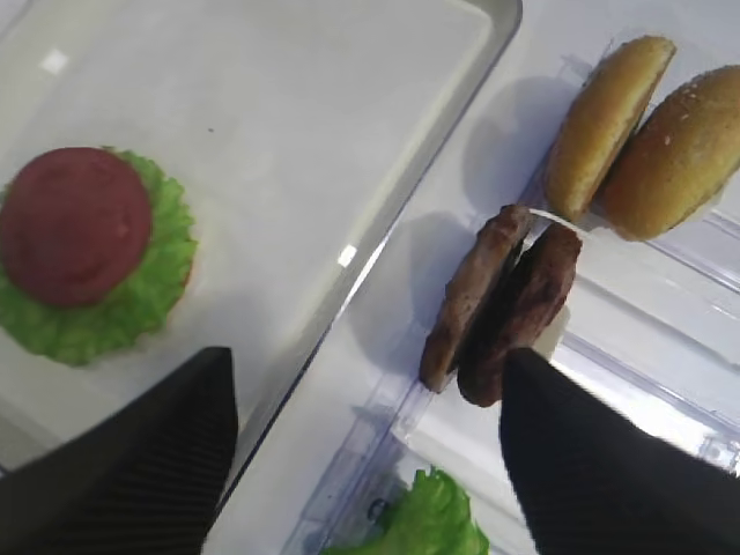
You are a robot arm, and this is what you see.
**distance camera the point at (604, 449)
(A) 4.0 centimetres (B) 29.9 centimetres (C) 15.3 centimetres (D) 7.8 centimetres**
(D) 7.8 centimetres

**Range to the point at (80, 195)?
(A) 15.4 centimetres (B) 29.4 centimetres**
(B) 29.4 centimetres

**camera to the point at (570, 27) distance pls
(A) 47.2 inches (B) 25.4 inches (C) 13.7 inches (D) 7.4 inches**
(C) 13.7 inches

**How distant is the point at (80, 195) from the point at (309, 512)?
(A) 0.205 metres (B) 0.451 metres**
(A) 0.205 metres

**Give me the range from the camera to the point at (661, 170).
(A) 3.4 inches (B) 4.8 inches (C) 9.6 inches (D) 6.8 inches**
(C) 9.6 inches

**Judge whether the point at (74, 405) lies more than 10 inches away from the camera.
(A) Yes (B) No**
(A) Yes

